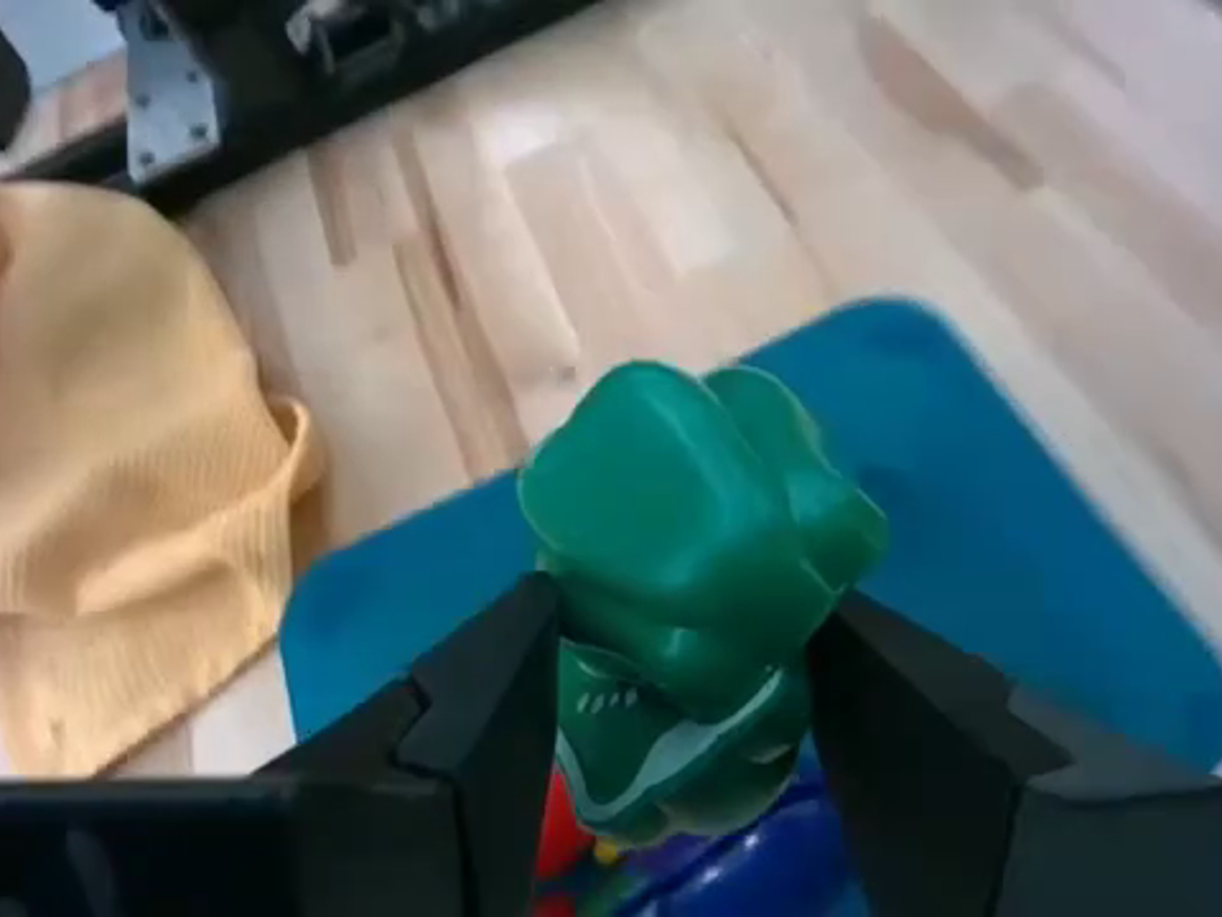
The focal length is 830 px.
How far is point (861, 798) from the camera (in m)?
0.084
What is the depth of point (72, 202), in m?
0.410
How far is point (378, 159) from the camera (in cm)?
42.7
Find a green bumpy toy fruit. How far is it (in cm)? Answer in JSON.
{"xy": [706, 531], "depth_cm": 8.8}
